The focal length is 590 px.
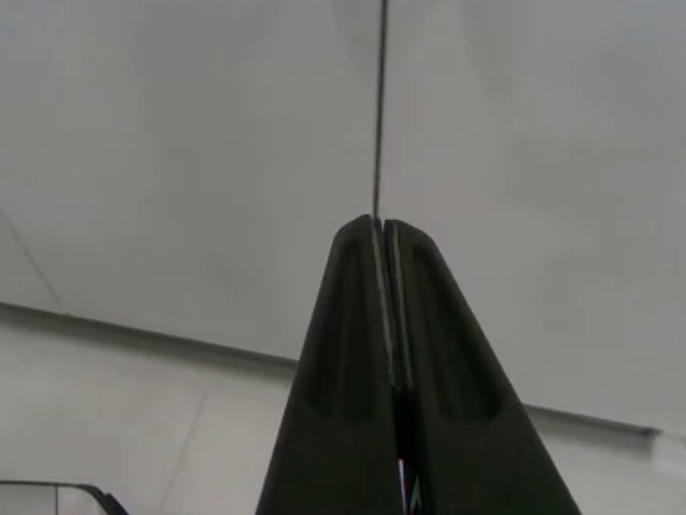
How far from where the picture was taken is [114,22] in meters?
0.40

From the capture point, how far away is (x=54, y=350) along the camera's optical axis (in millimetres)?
810

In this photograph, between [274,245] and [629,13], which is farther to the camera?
[274,245]

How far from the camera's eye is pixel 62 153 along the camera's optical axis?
0.51 metres

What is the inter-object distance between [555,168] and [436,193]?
3.49 inches

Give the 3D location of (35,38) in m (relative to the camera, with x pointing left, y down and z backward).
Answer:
(0.223, -0.158, -0.421)

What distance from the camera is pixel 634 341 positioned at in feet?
1.79

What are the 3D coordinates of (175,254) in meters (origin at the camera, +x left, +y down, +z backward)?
(0.168, -0.002, -0.590)

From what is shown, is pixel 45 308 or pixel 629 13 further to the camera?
pixel 45 308

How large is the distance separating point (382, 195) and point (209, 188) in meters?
0.15

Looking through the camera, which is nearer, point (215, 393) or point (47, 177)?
point (47, 177)

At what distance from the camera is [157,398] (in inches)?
30.18

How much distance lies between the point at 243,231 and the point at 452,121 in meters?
0.23

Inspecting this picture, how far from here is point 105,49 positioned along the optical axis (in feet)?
1.37

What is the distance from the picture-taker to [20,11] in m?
0.41

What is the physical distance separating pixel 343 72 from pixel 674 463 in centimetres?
65.4

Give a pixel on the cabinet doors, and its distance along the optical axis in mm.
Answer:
(613, 146), 393 mm

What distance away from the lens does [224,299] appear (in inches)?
25.08
